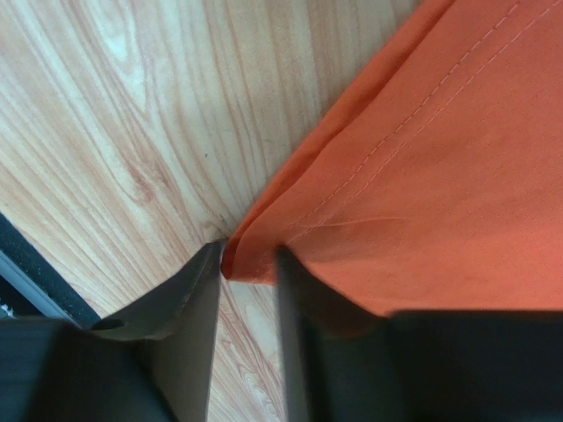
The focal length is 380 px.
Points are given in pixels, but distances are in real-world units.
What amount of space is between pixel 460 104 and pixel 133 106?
95mm

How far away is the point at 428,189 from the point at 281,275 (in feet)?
0.192

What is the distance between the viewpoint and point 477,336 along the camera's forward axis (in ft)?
0.114

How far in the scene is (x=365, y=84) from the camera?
0.107 metres

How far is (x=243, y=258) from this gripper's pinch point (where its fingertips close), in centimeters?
0.3

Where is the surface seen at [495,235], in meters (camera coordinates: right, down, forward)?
(0.080, 0.009, 0.148)

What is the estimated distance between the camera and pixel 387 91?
0.108m

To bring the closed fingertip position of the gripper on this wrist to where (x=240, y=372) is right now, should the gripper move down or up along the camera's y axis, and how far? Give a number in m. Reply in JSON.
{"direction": "down", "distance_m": 0.078}

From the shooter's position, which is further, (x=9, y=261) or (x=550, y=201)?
(x=9, y=261)

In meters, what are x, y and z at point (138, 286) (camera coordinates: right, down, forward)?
(-0.065, 0.034, 0.165)

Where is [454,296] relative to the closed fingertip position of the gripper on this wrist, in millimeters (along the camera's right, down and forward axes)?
(90, 21, 24)

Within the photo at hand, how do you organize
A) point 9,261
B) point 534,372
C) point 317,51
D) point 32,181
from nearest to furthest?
point 534,372, point 317,51, point 32,181, point 9,261

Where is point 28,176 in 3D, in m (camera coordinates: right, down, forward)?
(-0.088, -0.012, 0.123)

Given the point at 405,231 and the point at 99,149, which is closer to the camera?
the point at 99,149

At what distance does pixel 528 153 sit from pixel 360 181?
0.052m

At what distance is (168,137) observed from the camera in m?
0.116

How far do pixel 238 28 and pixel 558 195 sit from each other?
0.120 meters

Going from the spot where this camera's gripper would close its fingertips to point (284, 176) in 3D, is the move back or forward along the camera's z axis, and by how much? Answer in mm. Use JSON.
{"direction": "back", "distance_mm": 24}

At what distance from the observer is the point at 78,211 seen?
5.29 inches

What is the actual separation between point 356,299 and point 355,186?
0.207ft

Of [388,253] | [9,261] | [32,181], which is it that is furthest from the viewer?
[9,261]

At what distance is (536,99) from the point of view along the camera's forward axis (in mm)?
114

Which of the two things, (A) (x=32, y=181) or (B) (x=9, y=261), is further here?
(B) (x=9, y=261)

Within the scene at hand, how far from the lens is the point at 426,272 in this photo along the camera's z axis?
0.160m

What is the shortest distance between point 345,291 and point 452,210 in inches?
2.16

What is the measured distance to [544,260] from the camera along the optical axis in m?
0.159

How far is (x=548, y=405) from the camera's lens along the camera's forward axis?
1.25 inches
